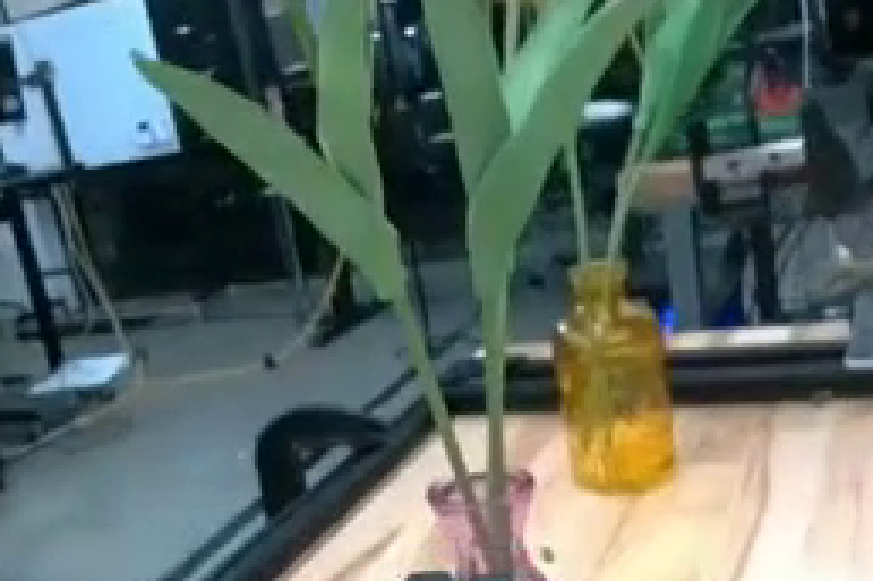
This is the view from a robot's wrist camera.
<question>If the image were rotated a full 360 degrees, which side would the yellow vase be on, right or left? Answer in JSON.</question>
<answer>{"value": "right"}</answer>
<question>If you traced a finger across the picture starting from its left side, would it hit the green leaf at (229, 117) after the yellow vase? Answer in JSON.</question>
<answer>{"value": "no"}</answer>
<question>In a camera frame with z pointing forward, is the z-offset from the green leaf to the yellow vase negative or positive? Answer in JSON.</question>
<answer>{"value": "positive"}</answer>
<question>A shout from the camera bounces off each object. Which of the green leaf or the yellow vase sends its echo back slower? Answer in JSON.</question>
<answer>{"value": "the yellow vase"}</answer>
